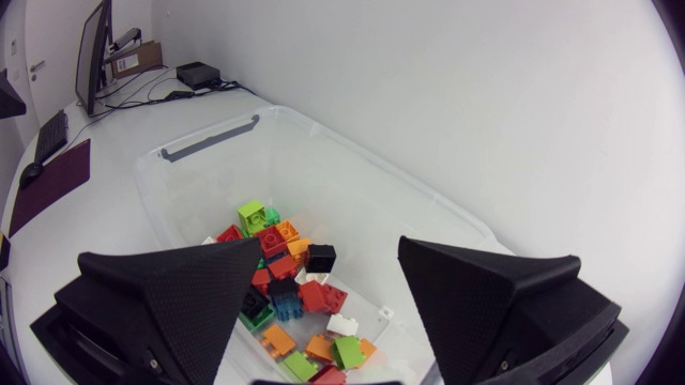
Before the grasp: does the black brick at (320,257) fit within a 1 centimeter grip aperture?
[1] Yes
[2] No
2
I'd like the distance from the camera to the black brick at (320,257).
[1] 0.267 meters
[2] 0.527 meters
1
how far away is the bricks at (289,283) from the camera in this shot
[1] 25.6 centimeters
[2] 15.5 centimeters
1
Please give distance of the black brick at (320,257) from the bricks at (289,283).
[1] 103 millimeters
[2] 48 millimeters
2
